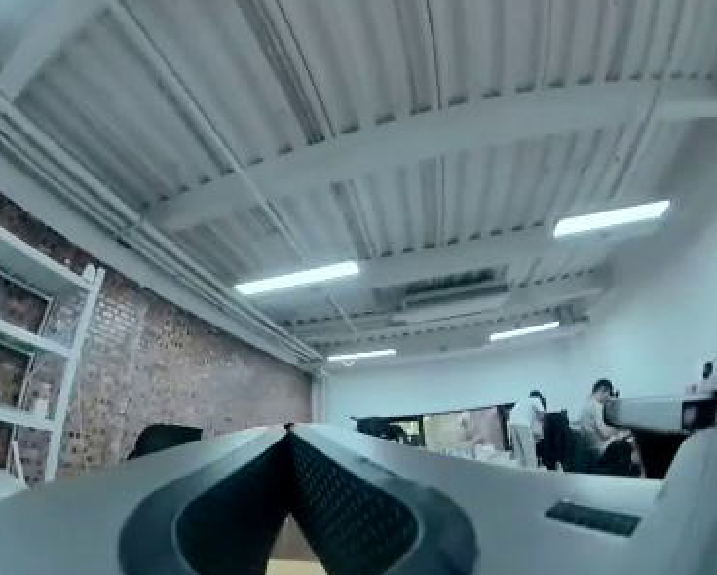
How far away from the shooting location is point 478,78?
1638 millimetres

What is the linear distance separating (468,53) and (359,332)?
168.19 inches

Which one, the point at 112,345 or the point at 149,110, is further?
the point at 112,345

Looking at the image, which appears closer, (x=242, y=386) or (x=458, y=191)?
(x=458, y=191)

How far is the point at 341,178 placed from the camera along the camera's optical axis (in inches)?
76.74

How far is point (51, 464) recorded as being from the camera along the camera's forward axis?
88.0cm

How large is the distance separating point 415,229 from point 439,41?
181.7 cm

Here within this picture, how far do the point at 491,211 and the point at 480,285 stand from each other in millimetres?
1362

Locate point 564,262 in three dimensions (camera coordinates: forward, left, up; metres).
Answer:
(3.998, -2.969, 0.329)

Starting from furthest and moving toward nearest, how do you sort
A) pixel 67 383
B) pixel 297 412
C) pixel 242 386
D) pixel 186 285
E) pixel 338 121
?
pixel 297 412, pixel 242 386, pixel 186 285, pixel 338 121, pixel 67 383

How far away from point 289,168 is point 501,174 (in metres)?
1.796

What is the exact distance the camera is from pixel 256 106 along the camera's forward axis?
1.639 meters

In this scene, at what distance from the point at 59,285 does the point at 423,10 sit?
2721 millimetres

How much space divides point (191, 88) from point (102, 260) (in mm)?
1688

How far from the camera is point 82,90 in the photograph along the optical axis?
1184 mm

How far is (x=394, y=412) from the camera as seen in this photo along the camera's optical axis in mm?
5508

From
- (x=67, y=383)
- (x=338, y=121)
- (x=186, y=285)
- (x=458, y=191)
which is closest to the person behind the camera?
(x=67, y=383)

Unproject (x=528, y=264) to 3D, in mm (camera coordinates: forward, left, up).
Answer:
(3936, -2348, 297)

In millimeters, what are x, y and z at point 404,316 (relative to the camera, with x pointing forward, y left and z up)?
(4230, -649, -412)

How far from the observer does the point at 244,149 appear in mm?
1922

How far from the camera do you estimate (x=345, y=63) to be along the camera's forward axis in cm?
148.2

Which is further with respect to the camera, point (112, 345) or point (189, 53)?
point (112, 345)

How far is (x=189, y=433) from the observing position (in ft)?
3.514
